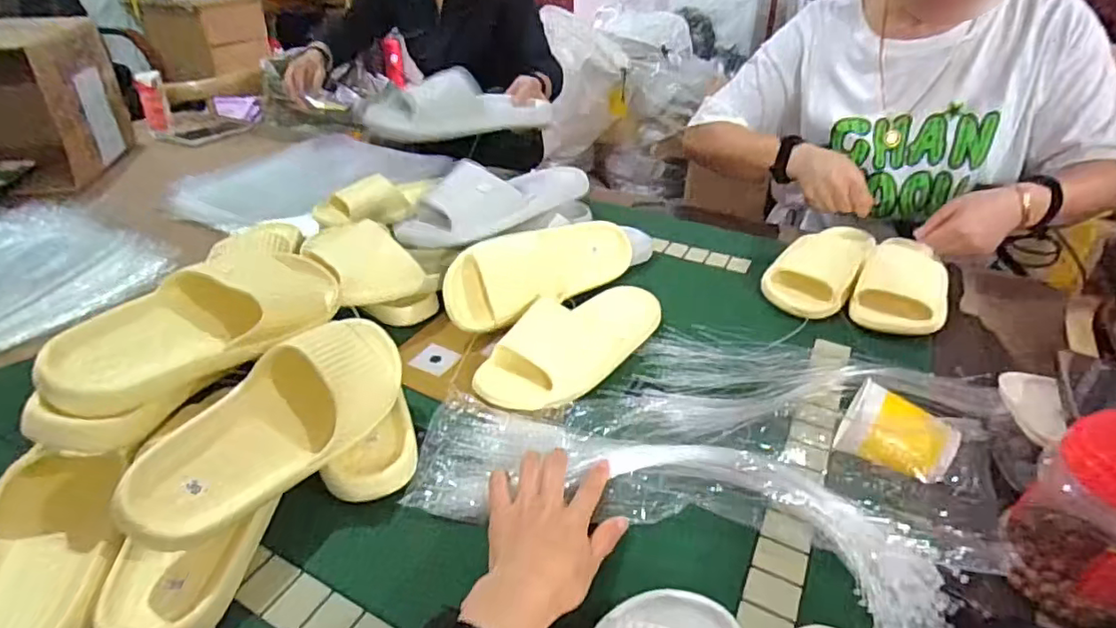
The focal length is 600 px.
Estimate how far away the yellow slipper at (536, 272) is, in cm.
73.1
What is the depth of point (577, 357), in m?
0.63
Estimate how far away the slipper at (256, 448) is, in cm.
48.9
